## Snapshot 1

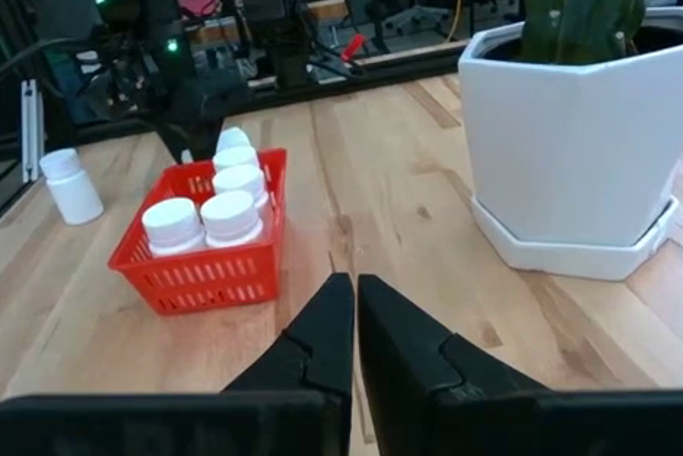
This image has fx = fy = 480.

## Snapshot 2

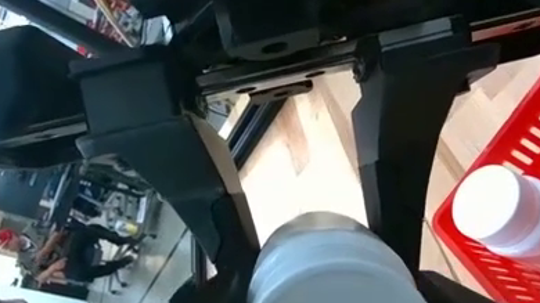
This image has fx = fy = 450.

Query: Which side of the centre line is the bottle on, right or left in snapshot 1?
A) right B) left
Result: B
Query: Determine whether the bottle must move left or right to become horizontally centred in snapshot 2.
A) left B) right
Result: A
